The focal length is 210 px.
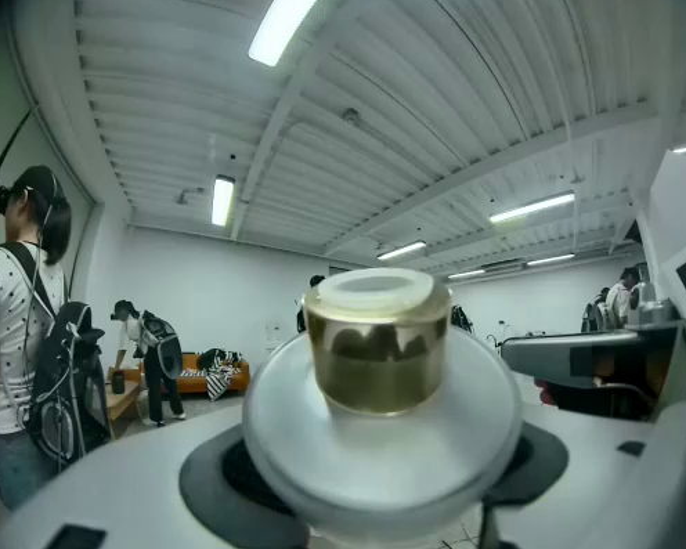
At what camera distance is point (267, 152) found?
179.3 centimetres

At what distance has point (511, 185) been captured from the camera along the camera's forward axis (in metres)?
2.127

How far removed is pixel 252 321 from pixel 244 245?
1.405 m

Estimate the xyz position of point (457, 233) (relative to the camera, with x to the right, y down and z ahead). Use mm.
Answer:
(2179, -846, 3655)

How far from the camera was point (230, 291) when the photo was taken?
349.5 cm

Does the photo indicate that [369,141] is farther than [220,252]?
No

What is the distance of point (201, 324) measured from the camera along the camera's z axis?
3105 mm

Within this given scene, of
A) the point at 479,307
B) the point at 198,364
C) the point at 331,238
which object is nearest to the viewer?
the point at 198,364

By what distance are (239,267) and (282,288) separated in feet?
2.890

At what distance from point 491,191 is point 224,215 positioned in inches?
136.66

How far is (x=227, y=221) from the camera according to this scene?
10.942 ft

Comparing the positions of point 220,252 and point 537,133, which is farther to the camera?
point 220,252

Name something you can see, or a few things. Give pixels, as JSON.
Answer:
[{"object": "container", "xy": [379, 358]}]

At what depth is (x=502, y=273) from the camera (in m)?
4.863

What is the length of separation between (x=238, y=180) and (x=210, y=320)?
88.26 inches

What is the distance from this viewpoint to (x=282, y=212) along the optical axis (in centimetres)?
315.1

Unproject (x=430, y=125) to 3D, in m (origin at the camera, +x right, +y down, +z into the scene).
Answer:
(0.734, -1.359, 1.567)

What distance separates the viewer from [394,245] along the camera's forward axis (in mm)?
4381
